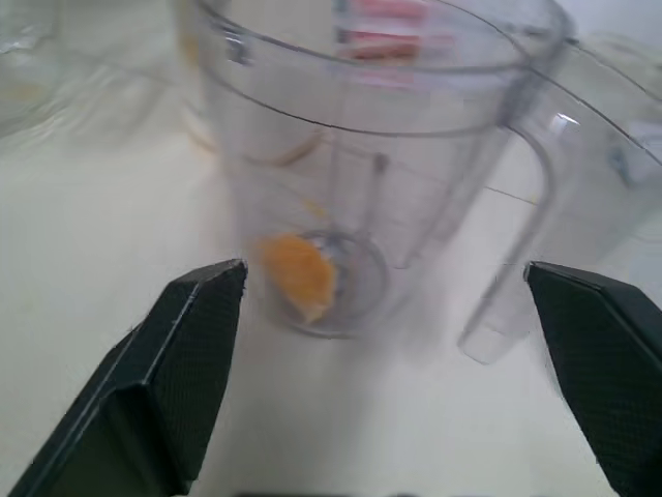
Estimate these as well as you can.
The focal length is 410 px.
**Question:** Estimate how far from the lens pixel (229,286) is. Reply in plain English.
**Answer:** It's roughly 0.088 m from the lens.

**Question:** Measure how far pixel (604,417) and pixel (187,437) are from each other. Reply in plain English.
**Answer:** The distance is about 0.071 m.

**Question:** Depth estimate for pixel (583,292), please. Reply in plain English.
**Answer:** Approximately 0.077 m.

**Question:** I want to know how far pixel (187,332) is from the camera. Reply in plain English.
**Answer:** Roughly 0.067 m from the viewpoint.

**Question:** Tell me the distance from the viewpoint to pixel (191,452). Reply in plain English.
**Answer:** It's about 0.067 m away.

